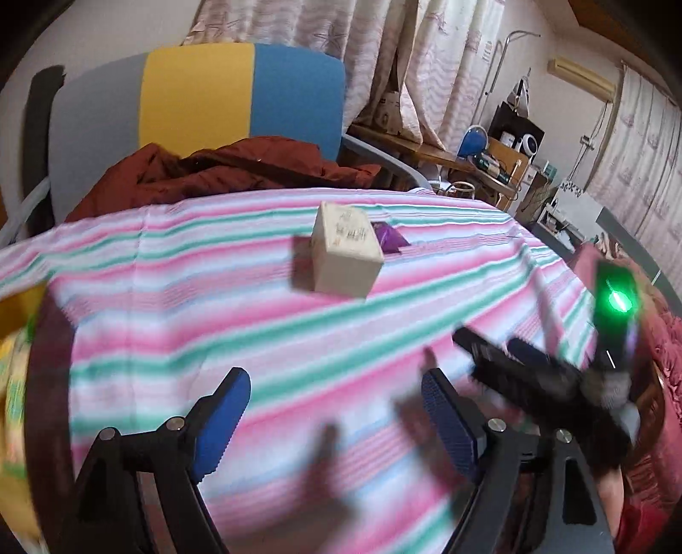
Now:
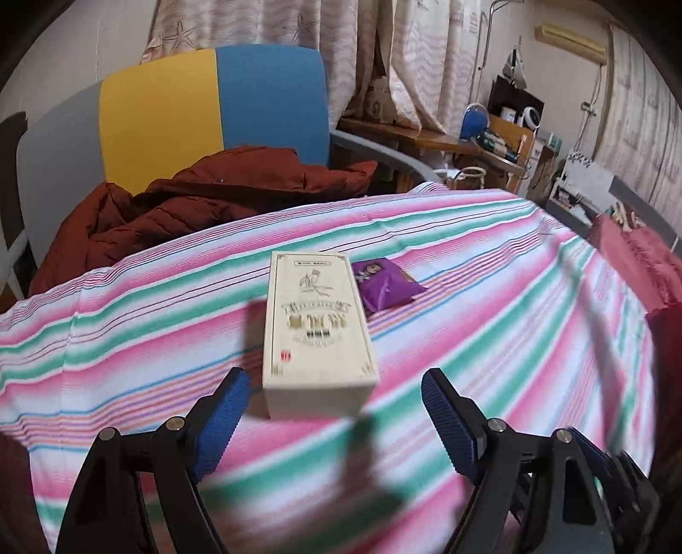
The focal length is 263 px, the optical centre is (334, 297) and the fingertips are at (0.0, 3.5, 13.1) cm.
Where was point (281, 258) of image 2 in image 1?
[328, 204]
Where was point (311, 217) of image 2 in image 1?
[332, 195]
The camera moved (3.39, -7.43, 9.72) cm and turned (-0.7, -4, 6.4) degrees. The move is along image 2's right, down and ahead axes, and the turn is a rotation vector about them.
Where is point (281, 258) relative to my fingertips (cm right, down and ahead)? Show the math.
In image 1: (328, 204)
Lens distortion: too large to triangulate
Depth by eye ≈ 16.2 cm
Right of the camera ≈ -3.4 cm
Down from the camera ≈ -2.5 cm
From the fingertips = (right, down, depth) − fingertips = (-3.4, -2.5, 16.2) − (0.0, 3.5, 13.1) = (-3.4, -6.0, 3.1) cm
Between the fingers? no
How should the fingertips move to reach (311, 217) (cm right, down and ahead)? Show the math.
In image 1: (332, 195)
Lens distortion: small
With the camera's turn undone = (332, 195) rotated by (0.7, 4, -6.4) degrees = (339, 191)
Disparity in x = 339 − 311 = 28 px
Pixels from centre = 339 − 334 = 5 px
Depth = (focal length × move right − pixels from centre × move ahead) / disparity = (263 × 3.39 − 5 × 9.72) / 28 = (891.57 − 48.6) / 28 = 842.97 / 28 = 30.1 cm
Right of the camera ≈ -2.7 cm
Down from the camera ≈ -9.6 cm
From the fingertips = (right, down, depth) − fingertips = (-2.7, -9.6, 30.1) − (0.0, 3.5, 13.1) = (-2.7, -13.1, 17.0) cm
Between the fingers? no
